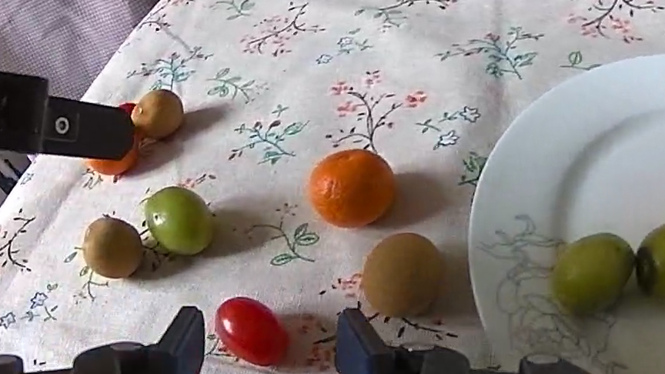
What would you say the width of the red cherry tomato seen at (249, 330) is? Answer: Something like 2.0 cm.
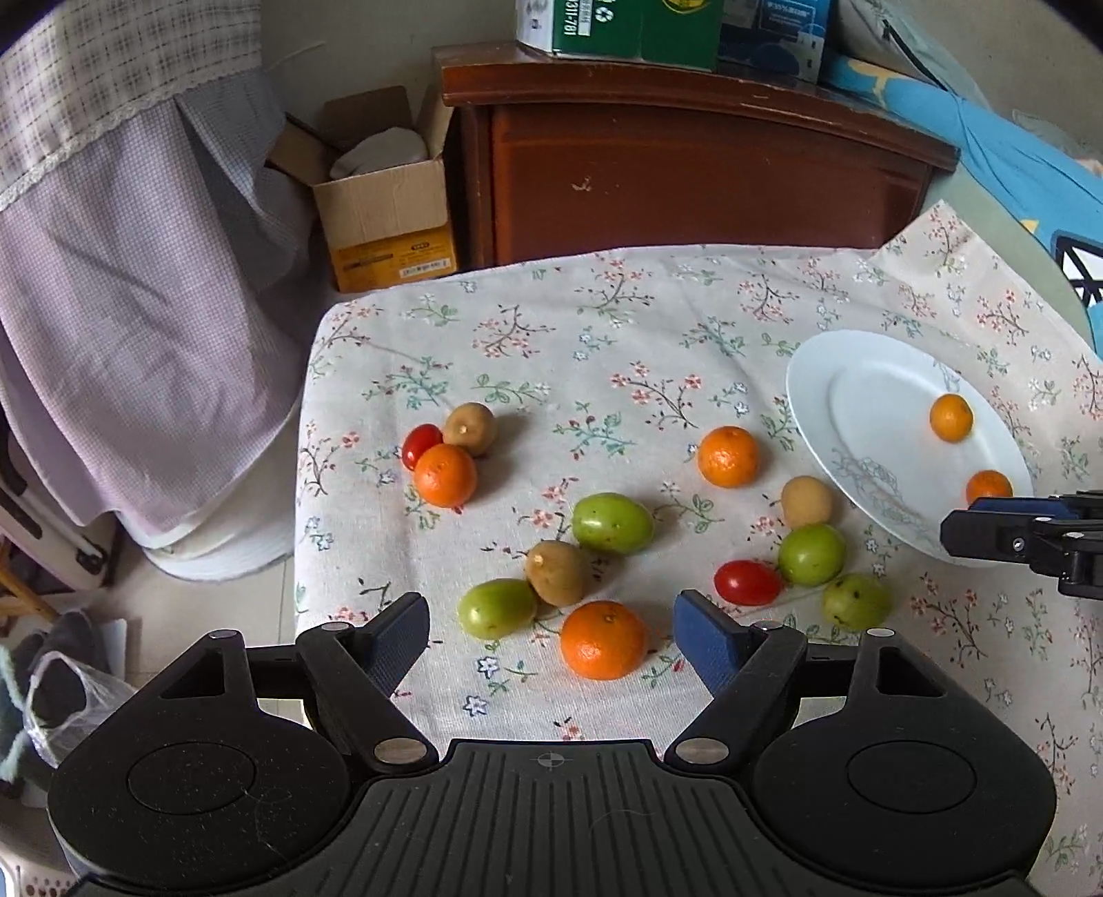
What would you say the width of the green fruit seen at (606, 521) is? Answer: Something like 2.5 cm.
